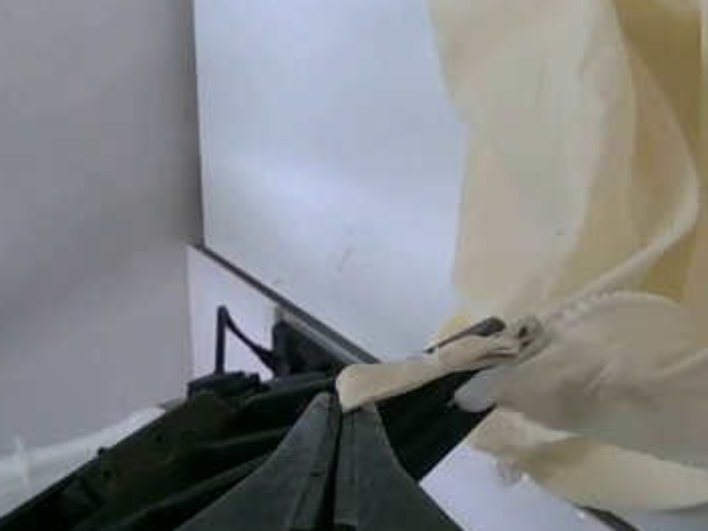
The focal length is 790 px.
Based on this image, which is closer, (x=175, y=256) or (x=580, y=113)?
(x=580, y=113)

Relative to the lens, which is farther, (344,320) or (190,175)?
(190,175)

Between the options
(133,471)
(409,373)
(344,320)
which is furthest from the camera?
(344,320)

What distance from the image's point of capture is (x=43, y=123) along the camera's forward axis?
732 mm

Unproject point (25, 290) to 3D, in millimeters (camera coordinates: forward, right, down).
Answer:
(767, -317, 25)

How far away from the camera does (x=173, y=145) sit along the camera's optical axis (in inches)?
31.85

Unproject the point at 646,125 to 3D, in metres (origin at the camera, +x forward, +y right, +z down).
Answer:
(0.290, 0.108, -0.051)

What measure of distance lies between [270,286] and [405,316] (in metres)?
0.20

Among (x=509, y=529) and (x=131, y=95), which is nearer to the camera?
(x=509, y=529)

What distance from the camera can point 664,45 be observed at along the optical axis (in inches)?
12.36

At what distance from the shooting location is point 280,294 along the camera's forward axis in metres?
0.70

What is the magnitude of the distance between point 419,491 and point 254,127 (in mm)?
619

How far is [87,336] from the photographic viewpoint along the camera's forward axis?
816 millimetres

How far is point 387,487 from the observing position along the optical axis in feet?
0.31

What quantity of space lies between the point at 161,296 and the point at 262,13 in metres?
0.34

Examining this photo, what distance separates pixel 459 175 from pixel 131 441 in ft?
1.05

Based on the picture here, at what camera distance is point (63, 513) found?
18.0 cm

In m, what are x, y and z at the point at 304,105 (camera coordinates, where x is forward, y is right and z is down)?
(0.612, -0.037, -0.121)

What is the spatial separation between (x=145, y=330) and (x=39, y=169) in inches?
8.02

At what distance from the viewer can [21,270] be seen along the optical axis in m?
0.76

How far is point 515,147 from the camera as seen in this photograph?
1.083 feet

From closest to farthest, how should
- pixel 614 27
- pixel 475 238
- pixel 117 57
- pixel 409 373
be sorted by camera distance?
1. pixel 409 373
2. pixel 614 27
3. pixel 475 238
4. pixel 117 57

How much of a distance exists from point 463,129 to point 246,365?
0.40m
